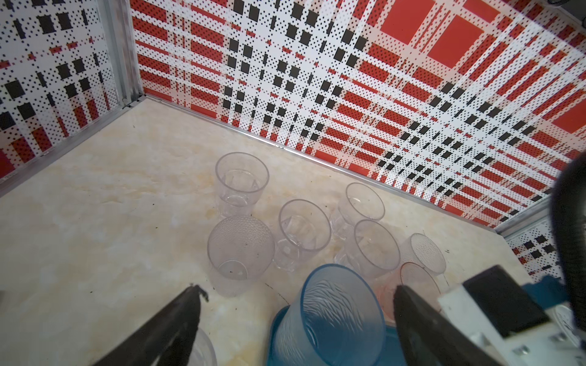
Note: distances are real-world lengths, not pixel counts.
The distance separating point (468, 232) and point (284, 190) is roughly 58.3 cm.
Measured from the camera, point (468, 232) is 62.1 cm away.
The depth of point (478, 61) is 43.2 cm.
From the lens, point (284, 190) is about 46.3 cm away.
